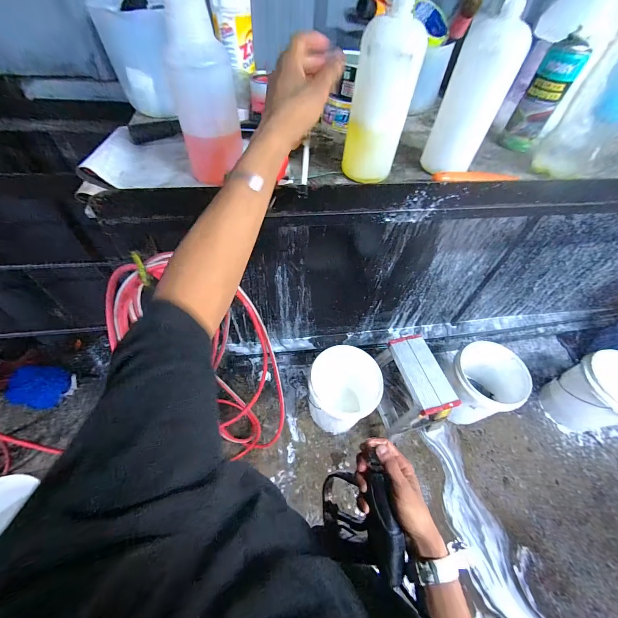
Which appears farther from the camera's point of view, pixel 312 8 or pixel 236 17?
pixel 312 8

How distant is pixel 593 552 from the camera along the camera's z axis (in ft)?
3.75

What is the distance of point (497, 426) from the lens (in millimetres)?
1405

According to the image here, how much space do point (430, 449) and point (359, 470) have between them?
1151 millimetres

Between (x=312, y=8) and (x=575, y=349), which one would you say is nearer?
(x=312, y=8)

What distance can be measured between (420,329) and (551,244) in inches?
28.13

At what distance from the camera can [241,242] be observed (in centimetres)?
29.3

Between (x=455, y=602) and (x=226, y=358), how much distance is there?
1253 millimetres

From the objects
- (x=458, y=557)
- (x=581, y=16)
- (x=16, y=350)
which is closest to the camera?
(x=581, y=16)

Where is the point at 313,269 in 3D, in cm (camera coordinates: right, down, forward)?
(1.8, -16.5, 119.0)

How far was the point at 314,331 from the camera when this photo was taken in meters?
1.51

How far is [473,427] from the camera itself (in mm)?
1408

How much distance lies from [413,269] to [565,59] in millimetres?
845

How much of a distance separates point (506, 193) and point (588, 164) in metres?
0.16

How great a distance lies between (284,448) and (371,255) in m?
0.95

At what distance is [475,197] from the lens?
0.48m

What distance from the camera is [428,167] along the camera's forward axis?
0.52 m

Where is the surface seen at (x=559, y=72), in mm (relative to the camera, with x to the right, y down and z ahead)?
(427, -404, 487)

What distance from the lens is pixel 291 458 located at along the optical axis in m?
1.29

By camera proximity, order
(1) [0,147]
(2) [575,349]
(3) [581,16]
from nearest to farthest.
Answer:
1. (3) [581,16]
2. (1) [0,147]
3. (2) [575,349]

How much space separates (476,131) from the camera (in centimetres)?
46.4

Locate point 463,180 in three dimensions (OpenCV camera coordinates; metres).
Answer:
(0.248, -0.206, 0.457)

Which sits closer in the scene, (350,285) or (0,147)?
(0,147)
